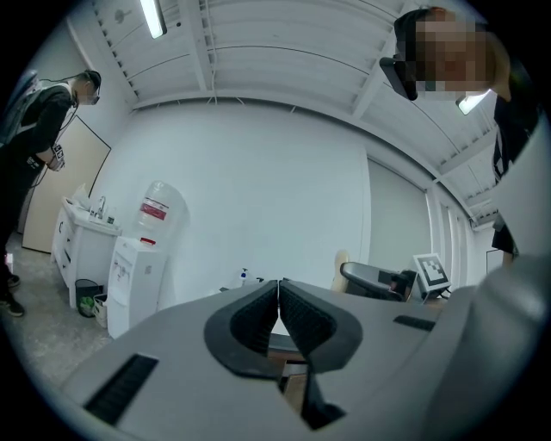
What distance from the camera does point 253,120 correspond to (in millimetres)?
1269

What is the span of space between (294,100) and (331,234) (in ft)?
5.023

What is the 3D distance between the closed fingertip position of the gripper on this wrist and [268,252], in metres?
0.796

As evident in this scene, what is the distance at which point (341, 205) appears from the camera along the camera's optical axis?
1026 mm

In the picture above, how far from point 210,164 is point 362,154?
1.628 metres

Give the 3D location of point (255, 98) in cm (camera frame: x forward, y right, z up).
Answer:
(124.4, -24.1, 145.8)

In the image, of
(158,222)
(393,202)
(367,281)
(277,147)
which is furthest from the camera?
(393,202)

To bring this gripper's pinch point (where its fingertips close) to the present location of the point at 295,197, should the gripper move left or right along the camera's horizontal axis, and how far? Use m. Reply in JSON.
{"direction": "right", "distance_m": 0.156}

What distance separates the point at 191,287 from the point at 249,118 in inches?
69.00

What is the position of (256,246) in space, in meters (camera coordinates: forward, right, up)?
(0.887, -0.132, -0.201)

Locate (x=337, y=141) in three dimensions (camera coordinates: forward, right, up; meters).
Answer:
(1.260, 0.708, 0.862)

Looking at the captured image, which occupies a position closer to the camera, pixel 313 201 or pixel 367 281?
pixel 367 281

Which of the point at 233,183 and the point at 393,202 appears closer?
the point at 233,183

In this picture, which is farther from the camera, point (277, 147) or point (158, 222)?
point (277, 147)

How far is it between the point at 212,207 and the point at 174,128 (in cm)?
133.1

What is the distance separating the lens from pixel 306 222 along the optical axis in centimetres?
96.2

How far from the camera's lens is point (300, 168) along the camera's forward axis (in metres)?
1.103

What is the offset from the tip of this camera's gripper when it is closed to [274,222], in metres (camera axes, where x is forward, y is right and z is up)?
(0.835, -0.014, 0.019)

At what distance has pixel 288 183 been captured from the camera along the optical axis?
1049 mm

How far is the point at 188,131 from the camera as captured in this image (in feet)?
3.885

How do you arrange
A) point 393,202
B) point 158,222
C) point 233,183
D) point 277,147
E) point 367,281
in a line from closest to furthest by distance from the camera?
point 367,281, point 158,222, point 233,183, point 277,147, point 393,202

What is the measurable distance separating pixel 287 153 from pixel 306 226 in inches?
27.65

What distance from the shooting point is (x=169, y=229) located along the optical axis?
2.771 feet

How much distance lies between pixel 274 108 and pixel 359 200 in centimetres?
148.1

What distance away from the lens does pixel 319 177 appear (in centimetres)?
108.8

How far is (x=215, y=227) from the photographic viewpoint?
90.6 cm

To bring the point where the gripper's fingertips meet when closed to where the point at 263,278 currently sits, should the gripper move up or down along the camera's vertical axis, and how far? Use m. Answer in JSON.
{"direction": "down", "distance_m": 0.358}
